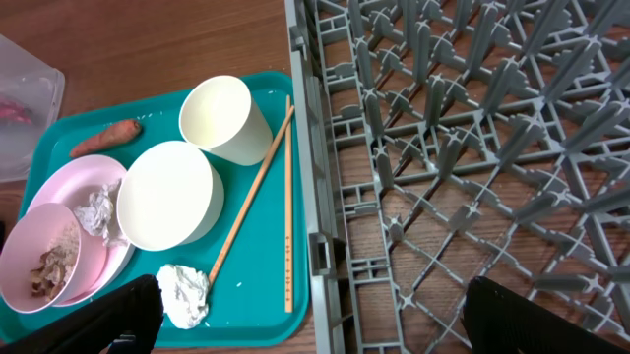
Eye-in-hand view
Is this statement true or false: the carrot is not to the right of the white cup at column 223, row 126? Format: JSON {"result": "true"}
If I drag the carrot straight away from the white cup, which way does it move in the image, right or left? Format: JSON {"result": "left"}
